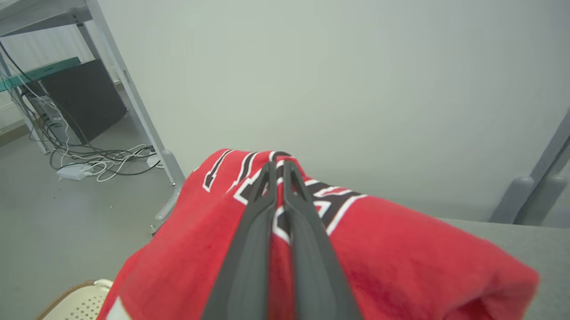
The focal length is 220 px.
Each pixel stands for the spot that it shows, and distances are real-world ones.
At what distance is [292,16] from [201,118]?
0.345 m

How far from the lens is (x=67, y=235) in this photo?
2.630 ft

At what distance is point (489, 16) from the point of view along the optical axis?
1.047 ft

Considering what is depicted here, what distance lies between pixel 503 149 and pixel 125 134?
176.6 centimetres

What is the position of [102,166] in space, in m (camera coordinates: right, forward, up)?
(-0.986, 1.148, -0.066)

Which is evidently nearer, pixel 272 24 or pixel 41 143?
pixel 272 24

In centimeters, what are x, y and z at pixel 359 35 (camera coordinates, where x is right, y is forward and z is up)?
(13.4, 38.4, 21.2)

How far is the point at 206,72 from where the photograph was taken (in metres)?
0.505

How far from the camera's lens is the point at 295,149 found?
21.92 inches

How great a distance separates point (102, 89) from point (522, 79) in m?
1.814

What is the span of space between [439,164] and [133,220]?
3.339ft

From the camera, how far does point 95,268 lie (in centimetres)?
67.3

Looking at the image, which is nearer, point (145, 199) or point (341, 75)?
point (341, 75)

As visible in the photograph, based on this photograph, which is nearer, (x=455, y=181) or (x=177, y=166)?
(x=455, y=181)

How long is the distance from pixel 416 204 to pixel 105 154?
1.528 meters

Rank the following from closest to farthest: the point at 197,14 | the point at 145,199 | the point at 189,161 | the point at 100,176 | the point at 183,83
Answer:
the point at 197,14 < the point at 183,83 < the point at 189,161 < the point at 145,199 < the point at 100,176

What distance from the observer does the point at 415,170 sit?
19.47 inches

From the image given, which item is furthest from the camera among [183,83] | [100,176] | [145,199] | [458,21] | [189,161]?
[100,176]

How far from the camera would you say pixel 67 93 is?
1.106 meters

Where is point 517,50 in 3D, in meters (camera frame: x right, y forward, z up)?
(0.379, 0.330, 0.168)

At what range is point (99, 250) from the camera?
0.735 meters

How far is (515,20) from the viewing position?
12.26 inches

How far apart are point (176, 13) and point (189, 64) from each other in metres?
0.105
